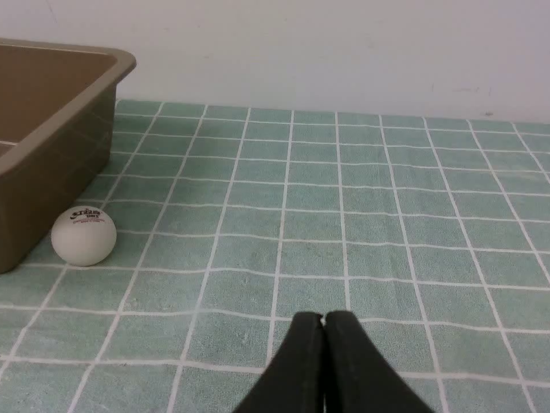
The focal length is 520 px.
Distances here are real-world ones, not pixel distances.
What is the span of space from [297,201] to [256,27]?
0.21 meters

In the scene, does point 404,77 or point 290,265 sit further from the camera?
point 404,77

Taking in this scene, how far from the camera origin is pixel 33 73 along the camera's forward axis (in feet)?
1.53

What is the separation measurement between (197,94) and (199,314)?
1.067ft

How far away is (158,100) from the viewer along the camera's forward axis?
598 millimetres

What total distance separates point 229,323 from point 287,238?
0.09 m

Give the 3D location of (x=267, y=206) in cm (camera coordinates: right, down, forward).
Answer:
(-0.6, 0.0, 42.9)

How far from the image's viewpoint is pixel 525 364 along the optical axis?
296 mm

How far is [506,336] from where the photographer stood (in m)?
0.31

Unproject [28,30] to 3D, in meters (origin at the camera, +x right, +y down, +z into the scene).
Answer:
(-0.257, -0.184, 0.567)

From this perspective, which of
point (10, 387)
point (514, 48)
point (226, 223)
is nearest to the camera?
point (10, 387)

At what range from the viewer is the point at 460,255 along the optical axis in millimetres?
375

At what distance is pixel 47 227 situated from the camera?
0.39 meters

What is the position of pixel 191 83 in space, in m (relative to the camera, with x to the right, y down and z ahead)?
(-0.091, -0.135, 0.583)

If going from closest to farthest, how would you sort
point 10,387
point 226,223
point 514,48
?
point 10,387, point 226,223, point 514,48

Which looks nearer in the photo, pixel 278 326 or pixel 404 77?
pixel 278 326

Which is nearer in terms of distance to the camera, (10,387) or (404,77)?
(10,387)

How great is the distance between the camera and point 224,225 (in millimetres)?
407

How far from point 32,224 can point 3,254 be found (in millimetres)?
28

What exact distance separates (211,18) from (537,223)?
36.7 centimetres

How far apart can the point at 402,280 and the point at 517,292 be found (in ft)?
0.25

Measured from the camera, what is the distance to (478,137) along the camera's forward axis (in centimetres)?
52.3

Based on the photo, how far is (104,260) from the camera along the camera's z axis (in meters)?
0.38
